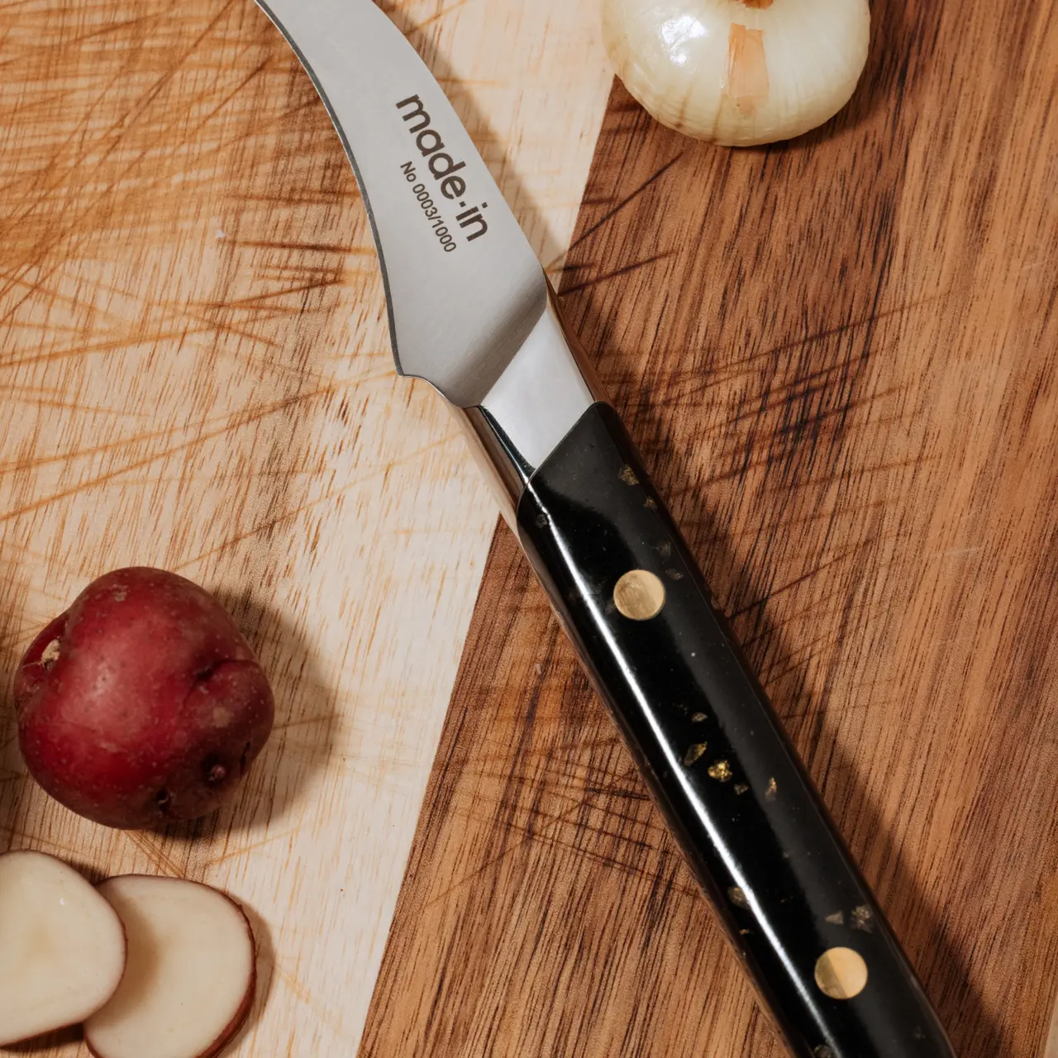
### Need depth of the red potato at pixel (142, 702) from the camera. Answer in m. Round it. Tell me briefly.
Depth: 0.24 metres.

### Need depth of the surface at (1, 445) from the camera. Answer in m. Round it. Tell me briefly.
Depth: 0.27 metres.

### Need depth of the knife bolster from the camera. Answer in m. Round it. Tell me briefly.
Depth: 0.25 metres.

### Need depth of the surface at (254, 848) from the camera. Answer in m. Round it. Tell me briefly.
Depth: 0.26 metres.

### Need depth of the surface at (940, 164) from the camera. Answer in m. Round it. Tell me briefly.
Depth: 0.27 metres.

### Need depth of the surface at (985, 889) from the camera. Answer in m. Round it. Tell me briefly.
Depth: 0.26 metres.

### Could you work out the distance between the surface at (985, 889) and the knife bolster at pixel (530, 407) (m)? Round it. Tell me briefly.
Around 0.11 metres.

